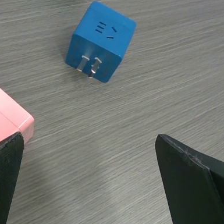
How much is the width of the blue cube at (x=101, y=42)?
5.9 centimeters
